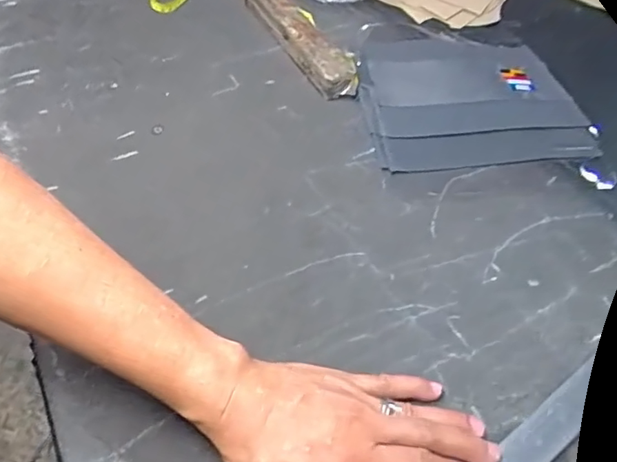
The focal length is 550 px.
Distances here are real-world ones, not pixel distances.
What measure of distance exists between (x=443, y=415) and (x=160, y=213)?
30.0 centimetres

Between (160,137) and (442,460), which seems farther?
(160,137)

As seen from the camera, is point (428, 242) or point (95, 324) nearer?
point (95, 324)

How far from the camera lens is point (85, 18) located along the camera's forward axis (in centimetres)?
70.0

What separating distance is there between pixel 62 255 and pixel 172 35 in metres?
0.45

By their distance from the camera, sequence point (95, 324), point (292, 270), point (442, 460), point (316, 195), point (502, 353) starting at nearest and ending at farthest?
point (95, 324) → point (442, 460) → point (502, 353) → point (292, 270) → point (316, 195)

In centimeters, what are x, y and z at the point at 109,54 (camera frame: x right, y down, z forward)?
(-23.8, -21.2, 65.2)

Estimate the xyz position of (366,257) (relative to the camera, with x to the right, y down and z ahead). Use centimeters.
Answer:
(5.0, 2.3, 47.1)

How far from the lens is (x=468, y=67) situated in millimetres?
646

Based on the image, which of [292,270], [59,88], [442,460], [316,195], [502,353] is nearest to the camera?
[442,460]

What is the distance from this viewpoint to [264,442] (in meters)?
0.33

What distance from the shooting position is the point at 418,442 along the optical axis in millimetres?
346

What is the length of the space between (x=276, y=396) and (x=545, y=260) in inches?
10.66

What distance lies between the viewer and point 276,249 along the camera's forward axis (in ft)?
1.56

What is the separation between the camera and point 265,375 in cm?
35.9

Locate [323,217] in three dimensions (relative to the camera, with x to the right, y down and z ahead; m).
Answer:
(0.014, -0.012, 0.500)

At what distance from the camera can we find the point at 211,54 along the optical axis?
2.160ft

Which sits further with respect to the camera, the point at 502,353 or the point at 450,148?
the point at 450,148

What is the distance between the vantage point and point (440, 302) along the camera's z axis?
0.44m

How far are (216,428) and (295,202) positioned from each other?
236 mm

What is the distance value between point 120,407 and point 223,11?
0.52 m

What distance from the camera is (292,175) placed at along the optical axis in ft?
1.76

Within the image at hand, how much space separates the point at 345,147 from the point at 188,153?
0.16m
